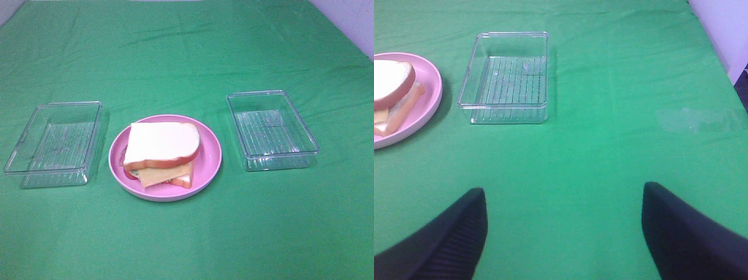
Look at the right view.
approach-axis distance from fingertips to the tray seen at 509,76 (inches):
17.3
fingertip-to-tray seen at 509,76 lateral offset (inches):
left 3.4
